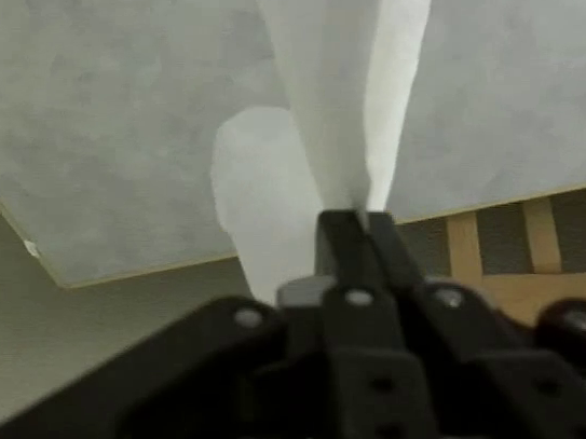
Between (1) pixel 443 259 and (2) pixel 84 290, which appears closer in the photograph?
(1) pixel 443 259

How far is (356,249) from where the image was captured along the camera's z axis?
0.492ft

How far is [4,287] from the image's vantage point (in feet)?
3.41

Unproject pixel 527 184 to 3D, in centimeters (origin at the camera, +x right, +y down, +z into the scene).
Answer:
(19.4, -3.0, 68.3)

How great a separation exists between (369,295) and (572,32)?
501 millimetres

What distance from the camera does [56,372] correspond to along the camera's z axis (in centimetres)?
91.4

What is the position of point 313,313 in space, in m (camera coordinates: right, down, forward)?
(0.003, 0.016, 0.134)

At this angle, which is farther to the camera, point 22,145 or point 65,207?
point 65,207

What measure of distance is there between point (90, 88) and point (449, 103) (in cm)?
28.3

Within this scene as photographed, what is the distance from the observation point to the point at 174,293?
919 millimetres

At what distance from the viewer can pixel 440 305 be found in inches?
5.10

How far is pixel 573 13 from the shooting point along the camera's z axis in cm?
56.3

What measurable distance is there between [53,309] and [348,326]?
91.5 cm

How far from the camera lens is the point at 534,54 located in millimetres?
589

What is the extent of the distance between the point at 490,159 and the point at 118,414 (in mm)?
599

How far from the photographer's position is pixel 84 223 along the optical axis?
73.6cm

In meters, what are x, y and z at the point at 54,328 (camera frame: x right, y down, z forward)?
(-0.294, 0.134, 0.959)

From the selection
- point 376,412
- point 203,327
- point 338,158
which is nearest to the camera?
point 376,412

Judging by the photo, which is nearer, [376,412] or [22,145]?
[376,412]

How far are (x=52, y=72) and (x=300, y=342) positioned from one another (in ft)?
1.76

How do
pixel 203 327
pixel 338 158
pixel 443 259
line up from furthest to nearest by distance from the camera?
pixel 443 259
pixel 338 158
pixel 203 327

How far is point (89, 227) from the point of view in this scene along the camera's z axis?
2.424 ft

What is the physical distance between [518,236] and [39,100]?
428 millimetres
